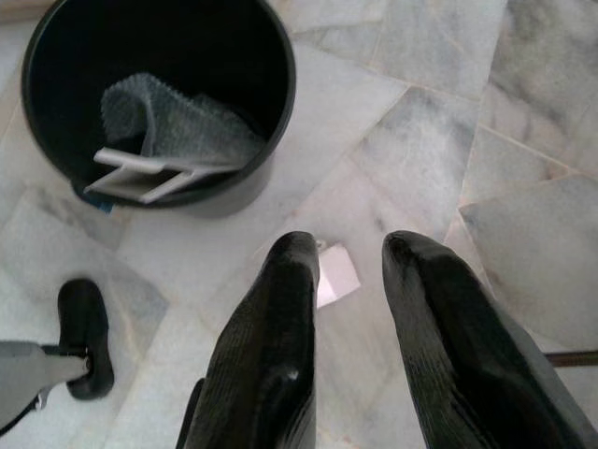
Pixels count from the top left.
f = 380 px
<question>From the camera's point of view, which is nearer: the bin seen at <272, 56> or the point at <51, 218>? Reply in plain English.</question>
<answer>The closer one is the bin seen at <272, 56>.</answer>
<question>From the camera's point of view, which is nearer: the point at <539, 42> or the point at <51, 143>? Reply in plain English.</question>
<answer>The closer one is the point at <51, 143>.</answer>
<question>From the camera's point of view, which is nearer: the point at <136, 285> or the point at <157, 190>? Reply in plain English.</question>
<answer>The closer one is the point at <157, 190>.</answer>
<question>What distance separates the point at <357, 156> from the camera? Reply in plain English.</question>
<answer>Maybe 0.685 metres.</answer>
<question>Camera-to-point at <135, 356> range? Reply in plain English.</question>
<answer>Roughly 0.639 metres from the viewpoint.</answer>
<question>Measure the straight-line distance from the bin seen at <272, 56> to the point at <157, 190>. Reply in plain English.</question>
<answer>The distance is about 0.206 metres.</answer>
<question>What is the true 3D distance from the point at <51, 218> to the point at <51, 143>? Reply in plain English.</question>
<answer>About 0.317 metres, straight-line.</answer>
